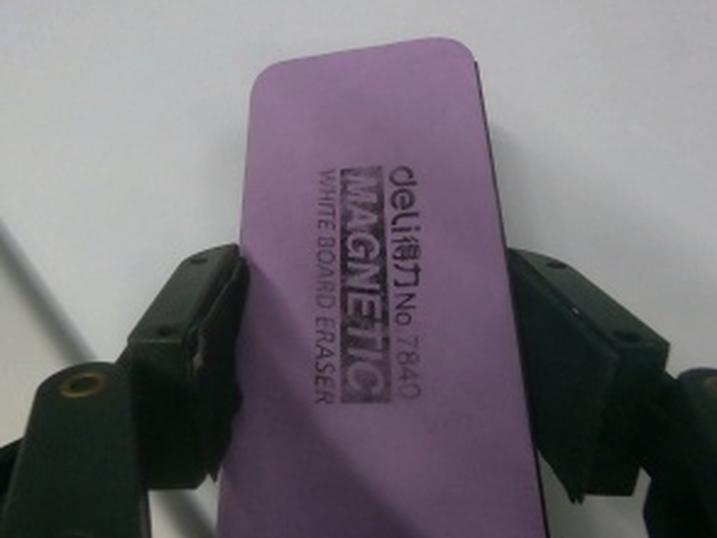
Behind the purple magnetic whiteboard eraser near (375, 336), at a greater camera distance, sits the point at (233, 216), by 5.9 centimeters.
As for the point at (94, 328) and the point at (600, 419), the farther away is the point at (94, 328).
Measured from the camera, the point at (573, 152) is 14.4 centimeters away.
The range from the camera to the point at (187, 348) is 6.8 centimeters.
